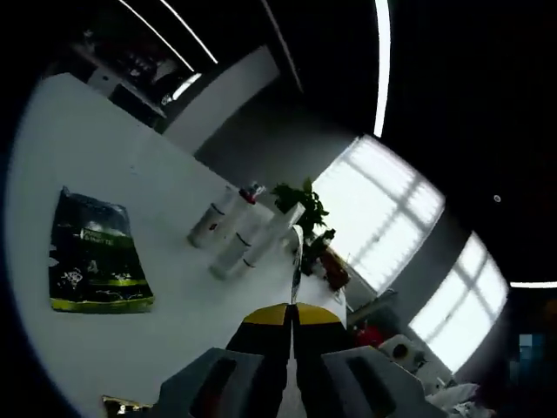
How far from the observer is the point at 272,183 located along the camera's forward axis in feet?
8.896

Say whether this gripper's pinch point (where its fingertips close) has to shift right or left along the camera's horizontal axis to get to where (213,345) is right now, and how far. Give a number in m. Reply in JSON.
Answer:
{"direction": "left", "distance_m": 0.081}

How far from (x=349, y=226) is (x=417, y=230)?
97.4 centimetres

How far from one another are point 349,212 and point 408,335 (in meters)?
1.945

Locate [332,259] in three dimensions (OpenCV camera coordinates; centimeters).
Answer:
(27.0, 24.4, 108.3)

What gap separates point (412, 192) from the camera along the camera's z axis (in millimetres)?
2144

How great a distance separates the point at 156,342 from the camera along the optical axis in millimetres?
107

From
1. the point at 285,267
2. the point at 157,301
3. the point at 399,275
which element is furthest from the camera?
the point at 399,275

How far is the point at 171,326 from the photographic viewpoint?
138 mm

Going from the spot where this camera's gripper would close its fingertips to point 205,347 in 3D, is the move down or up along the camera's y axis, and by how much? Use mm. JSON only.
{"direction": "down", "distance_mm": 87}

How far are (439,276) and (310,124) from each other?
3.062 meters

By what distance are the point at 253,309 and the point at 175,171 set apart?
51.0 cm

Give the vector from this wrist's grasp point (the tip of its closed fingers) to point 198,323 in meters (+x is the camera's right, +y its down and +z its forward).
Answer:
(-0.102, 0.071, 0.049)

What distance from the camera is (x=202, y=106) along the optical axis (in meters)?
2.037

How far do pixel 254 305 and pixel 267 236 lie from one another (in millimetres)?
132

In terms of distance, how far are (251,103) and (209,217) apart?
3942 mm

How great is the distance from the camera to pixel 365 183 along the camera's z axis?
2377mm

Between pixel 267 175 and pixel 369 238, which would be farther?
pixel 267 175

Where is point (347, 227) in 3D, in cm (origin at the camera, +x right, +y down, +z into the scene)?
(78.5, 10.4, 232.6)

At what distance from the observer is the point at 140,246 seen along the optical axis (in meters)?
0.183

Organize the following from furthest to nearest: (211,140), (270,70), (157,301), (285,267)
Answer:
(211,140) > (270,70) > (285,267) > (157,301)

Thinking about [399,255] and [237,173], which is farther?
[237,173]

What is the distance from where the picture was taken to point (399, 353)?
199mm

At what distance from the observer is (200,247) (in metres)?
0.313

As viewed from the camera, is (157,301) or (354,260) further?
(354,260)

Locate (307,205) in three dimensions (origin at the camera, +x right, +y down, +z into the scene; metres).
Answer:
(0.110, -0.076, 1.010)

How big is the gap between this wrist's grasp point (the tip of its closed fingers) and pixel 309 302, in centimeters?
46.3
